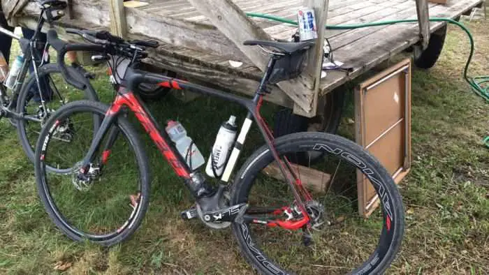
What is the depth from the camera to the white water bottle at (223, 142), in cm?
247.5
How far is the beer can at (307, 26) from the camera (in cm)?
208.2
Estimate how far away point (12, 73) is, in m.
3.715
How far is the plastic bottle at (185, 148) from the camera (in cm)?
265.0
